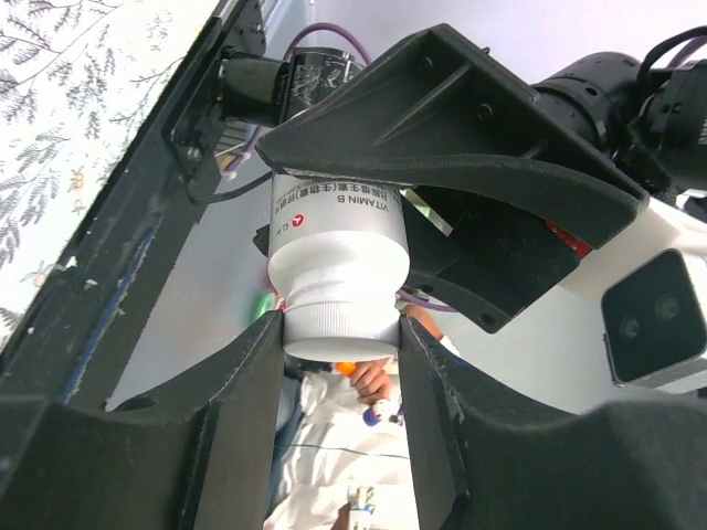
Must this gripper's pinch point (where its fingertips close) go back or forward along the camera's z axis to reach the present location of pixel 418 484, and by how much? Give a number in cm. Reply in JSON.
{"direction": "back", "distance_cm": 4.6}

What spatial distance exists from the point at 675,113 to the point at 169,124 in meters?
0.333

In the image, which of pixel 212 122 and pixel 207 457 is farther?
pixel 212 122

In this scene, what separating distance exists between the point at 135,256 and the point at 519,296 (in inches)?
11.52

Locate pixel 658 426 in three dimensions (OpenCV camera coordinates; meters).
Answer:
(0.023, 0.012, 0.032)

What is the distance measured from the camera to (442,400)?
0.259 feet

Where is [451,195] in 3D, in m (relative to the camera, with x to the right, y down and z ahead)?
(0.048, -0.033, 0.197)

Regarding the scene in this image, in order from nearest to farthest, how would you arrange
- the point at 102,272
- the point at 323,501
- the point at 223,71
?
the point at 102,272
the point at 223,71
the point at 323,501

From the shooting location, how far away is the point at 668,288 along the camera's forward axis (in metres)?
0.153

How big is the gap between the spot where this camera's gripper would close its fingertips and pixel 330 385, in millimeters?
1021

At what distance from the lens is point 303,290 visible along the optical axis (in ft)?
0.451

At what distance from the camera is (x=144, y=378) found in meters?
0.411

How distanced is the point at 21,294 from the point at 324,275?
0.211 meters

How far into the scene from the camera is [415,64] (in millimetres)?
162

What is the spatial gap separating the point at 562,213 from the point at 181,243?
357 mm

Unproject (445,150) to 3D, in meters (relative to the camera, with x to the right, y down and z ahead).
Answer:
(0.035, -0.041, 0.148)

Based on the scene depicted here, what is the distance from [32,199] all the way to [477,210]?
0.238 meters

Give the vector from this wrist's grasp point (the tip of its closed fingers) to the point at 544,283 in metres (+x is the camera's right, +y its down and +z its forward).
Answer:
(0.087, -0.012, 0.036)

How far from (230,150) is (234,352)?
41.0 centimetres

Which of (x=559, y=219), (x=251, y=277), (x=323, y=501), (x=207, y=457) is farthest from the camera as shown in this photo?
(x=323, y=501)

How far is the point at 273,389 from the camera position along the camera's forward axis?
4.85 inches

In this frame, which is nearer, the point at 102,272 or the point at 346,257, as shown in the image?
the point at 346,257

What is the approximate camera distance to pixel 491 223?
18.9 cm

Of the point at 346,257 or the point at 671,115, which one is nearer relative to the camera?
the point at 346,257

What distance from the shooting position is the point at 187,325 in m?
0.480

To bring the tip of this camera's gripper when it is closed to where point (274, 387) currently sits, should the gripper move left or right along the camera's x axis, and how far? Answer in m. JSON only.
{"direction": "left", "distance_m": 0.019}

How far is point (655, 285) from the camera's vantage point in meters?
0.158
